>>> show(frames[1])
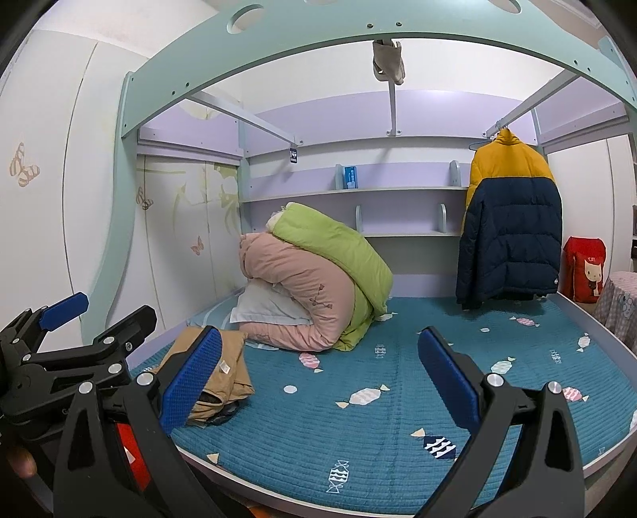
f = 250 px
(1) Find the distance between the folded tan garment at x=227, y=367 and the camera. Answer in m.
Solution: I'd say 0.583m.
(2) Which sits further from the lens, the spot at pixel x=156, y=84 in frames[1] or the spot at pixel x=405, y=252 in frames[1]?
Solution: The spot at pixel x=405, y=252 in frames[1], I'd say.
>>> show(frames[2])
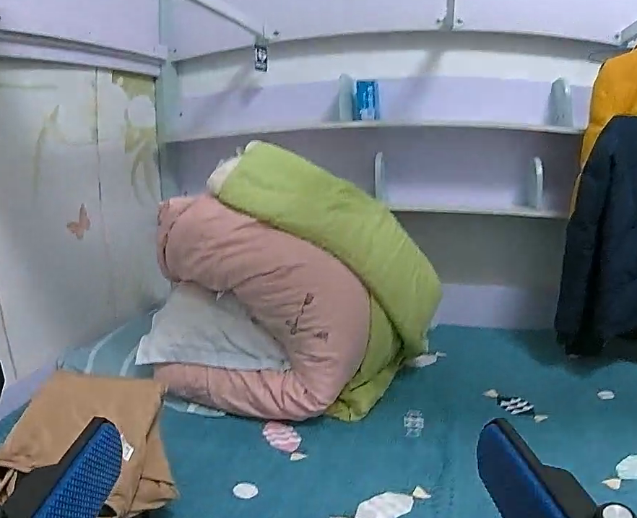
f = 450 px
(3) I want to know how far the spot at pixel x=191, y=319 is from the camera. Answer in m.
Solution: Roughly 0.968m from the viewpoint.
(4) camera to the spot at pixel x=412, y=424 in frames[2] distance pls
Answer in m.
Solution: Approximately 0.875m.
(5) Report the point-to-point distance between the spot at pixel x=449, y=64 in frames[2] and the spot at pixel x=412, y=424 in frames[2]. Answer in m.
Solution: 1.034m
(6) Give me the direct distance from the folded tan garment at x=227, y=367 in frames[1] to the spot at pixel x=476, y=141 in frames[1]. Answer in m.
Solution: Looks like 1.567m.
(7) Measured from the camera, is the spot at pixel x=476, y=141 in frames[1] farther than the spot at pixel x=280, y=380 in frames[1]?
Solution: Yes.
